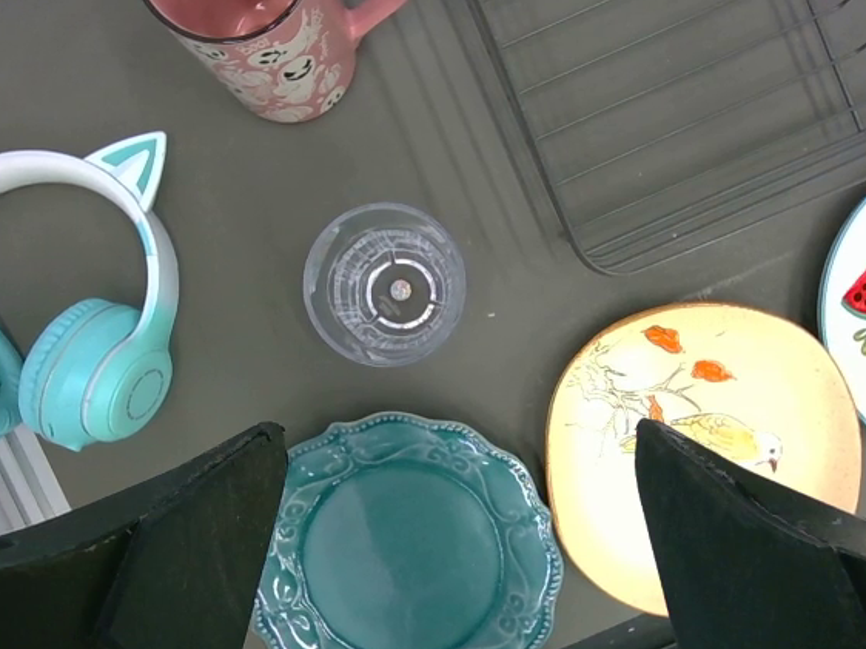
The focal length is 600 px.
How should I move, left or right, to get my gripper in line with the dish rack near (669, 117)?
Right, judging by the image.
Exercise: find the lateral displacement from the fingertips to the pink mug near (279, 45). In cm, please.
8.7 cm to the left or so.
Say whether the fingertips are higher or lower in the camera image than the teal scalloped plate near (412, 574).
The fingertips are higher in the camera image.
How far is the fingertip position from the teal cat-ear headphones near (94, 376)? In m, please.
Estimated at 0.270 m.
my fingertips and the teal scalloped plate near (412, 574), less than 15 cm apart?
no
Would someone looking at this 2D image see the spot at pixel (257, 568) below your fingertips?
Yes.
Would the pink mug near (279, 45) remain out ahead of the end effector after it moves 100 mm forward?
yes
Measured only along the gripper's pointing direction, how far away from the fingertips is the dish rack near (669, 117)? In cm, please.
It's 28.8 cm.
